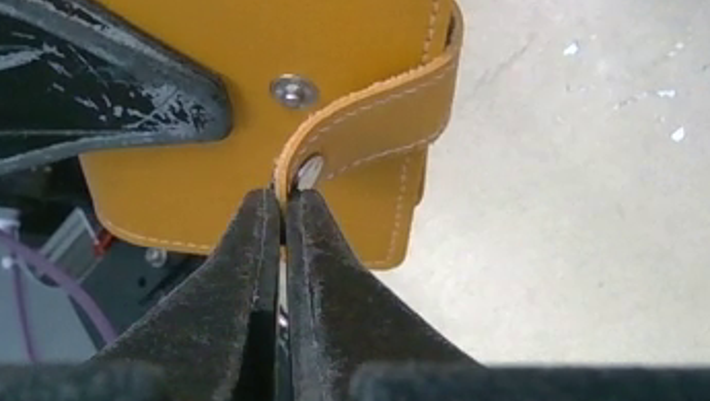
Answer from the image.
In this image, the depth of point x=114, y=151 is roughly 17.8 cm.
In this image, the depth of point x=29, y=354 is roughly 63.2 cm.
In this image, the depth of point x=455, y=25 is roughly 15.2 cm.
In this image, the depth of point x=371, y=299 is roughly 9.8 cm.
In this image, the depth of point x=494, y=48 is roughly 50.1 cm.
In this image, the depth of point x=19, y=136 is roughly 16.7 cm.
